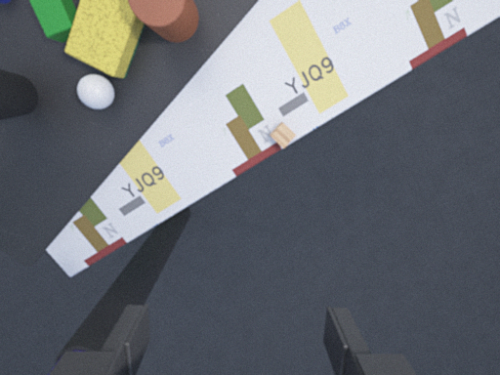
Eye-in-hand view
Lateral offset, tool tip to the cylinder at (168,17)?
Should be 7.4 centimetres to the left.
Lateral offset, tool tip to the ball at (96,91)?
Should be 17.9 centimetres to the left.
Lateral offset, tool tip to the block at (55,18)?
Should be 22.0 centimetres to the left.
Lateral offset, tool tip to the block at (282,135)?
Should be 5.6 centimetres to the right.
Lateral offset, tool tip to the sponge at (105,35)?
Should be 16.0 centimetres to the left.
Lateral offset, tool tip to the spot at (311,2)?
Should be 9.1 centimetres to the right.
